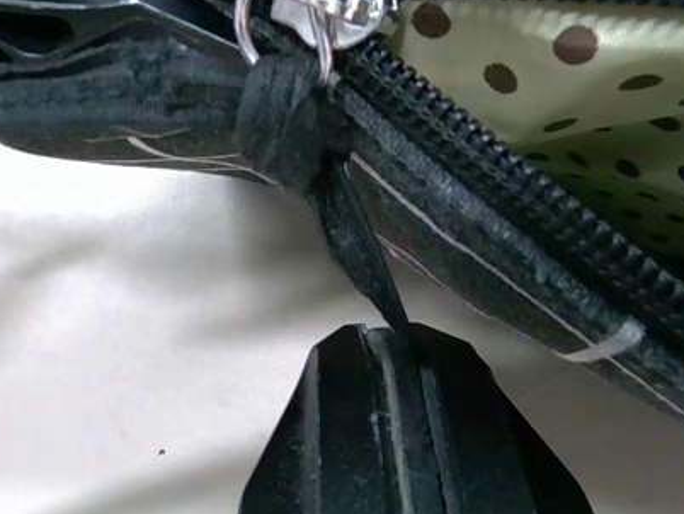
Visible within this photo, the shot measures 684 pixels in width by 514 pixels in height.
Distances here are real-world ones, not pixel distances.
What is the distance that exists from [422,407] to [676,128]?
0.039 meters

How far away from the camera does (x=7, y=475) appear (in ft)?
0.441

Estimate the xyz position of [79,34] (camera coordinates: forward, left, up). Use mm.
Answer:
(68, 27, 22)

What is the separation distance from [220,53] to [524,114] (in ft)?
0.106

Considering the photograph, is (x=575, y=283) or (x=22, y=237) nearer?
(x=575, y=283)

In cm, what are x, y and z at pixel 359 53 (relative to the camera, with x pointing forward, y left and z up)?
(6.5, -0.2, 1.9)

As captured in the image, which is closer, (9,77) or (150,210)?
(9,77)

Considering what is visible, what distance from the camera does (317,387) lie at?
70mm

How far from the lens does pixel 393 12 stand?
0.067 meters

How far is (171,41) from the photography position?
68 millimetres

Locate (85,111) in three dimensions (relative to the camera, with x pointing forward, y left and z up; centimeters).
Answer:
(7.1, 2.7, 1.5)

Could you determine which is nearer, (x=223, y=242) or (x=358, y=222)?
(x=358, y=222)

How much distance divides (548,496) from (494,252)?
2.3cm

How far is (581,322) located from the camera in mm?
65

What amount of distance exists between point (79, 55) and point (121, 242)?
97 mm

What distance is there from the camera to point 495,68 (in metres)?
0.069

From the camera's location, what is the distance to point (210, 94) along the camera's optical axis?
69 mm

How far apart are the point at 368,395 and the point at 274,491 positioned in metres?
0.014

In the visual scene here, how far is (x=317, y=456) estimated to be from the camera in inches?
2.47

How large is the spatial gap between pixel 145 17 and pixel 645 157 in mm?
55

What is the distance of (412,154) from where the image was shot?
6.6 centimetres
